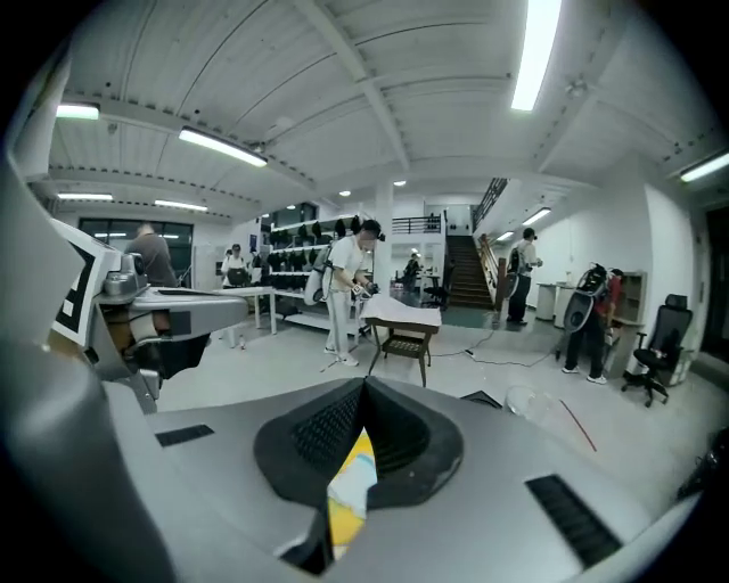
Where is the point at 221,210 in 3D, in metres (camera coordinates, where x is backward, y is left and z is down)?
(-3.699, 3.998, -2.261)

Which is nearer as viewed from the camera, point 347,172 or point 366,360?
point 366,360

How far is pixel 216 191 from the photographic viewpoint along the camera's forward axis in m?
2.791

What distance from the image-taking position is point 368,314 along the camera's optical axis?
1.466 metres

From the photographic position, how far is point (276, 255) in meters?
2.917

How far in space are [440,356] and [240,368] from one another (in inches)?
91.68

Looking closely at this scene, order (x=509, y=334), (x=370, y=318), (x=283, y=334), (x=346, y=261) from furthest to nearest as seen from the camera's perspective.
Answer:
(x=283, y=334) → (x=509, y=334) → (x=346, y=261) → (x=370, y=318)

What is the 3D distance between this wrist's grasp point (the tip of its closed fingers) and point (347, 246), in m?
1.681

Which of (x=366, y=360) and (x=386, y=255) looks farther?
(x=386, y=255)

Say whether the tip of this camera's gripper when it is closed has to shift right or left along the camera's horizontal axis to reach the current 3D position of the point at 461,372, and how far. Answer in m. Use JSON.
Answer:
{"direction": "right", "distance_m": 1.048}

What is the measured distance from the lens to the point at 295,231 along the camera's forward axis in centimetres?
277.2

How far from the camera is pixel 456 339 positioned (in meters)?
2.385

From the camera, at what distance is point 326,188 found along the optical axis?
2950 millimetres

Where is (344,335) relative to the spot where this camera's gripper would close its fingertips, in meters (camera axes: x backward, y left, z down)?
(-1.813, 0.231, 0.450)

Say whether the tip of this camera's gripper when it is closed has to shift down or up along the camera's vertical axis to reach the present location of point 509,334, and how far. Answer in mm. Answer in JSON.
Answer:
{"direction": "down", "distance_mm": 561}

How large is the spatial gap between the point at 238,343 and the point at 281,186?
3.114 metres

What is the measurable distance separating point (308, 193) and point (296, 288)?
199.9cm

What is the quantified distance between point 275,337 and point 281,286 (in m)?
0.984

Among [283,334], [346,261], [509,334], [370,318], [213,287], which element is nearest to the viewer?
[370,318]

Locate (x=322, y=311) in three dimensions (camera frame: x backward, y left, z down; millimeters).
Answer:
(-3391, 855, 406)

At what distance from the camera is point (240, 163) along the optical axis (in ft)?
6.817

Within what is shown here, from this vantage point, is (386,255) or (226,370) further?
(386,255)

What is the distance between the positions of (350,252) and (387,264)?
3.592 feet

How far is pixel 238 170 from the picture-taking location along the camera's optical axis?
2239 mm

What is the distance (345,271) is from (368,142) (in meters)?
1.886

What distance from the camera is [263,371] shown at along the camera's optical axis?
155.4cm

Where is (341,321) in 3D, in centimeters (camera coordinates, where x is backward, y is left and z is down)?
(-189.1, 27.1, 34.0)
